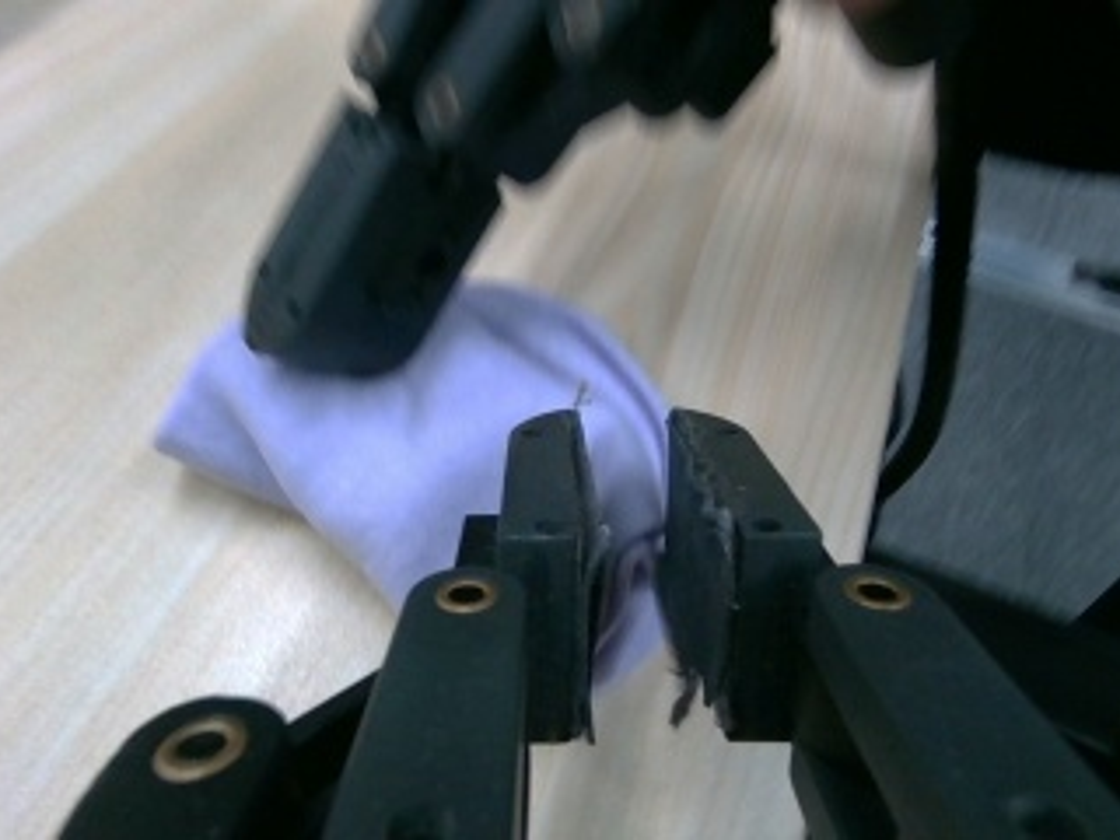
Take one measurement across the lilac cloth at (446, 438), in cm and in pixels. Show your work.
Actual size ≈ 5.4 cm
Edges: (387, 597), (503, 289)
Size in the image = sqrt((503 - 387)^2 + (597 - 289)^2) = 329 px
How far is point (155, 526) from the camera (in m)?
0.139
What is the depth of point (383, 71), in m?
0.109
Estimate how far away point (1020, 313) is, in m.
1.136
